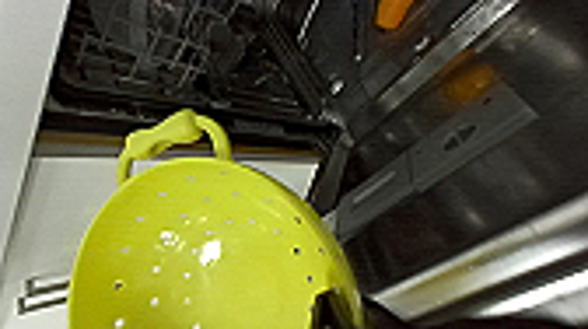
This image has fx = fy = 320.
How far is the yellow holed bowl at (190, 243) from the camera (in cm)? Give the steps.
Actual size ~ 12.5 cm
Edge pixels: (85, 243), (334, 243)
Apparent size = 334 - 85 = 249 px
Distance = focal length * actual size / apparent size = 320 * 12.5 / 249 = 16.1 cm
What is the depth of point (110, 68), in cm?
41.7
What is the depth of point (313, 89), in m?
0.678
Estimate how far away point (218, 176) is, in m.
0.156
